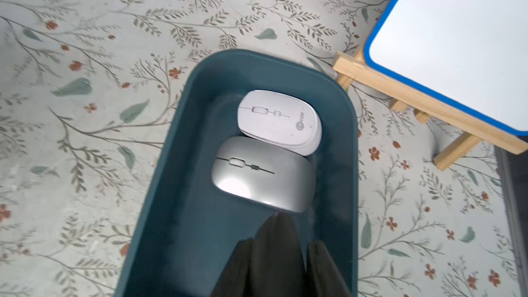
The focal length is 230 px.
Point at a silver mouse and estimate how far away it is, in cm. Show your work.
Position in the image: (262, 173)
Edge pixels: (216, 157), (314, 189)
Size in the image = √((314 - 216)² + (189 - 157)²) = 103 px
True size ≈ 10.6 cm
Distance = focal length · true size / size in the image = 230 · 10.6 / 103 = 23.7 cm
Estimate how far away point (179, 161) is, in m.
0.203
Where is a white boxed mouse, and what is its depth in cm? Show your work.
Position in the image: (278, 119)
Edge pixels: (239, 105), (321, 134)
Size in the image = √((321 - 239)² + (134 - 105)²) = 87 px
True size ≈ 9.4 cm
Distance = focal length · true size / size in the image = 230 · 9.4 / 87 = 24.9 cm
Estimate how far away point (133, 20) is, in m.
0.277
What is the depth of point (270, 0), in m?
0.344
